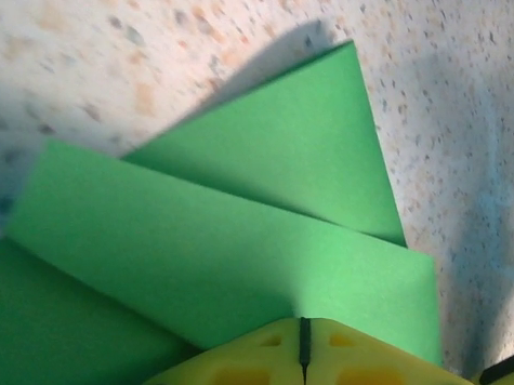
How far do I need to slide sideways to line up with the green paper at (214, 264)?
16 mm left
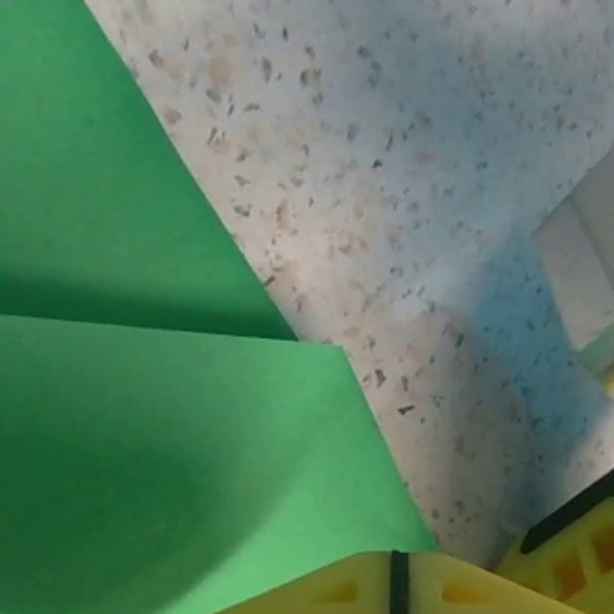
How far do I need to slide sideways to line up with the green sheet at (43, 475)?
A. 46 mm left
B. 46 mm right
A
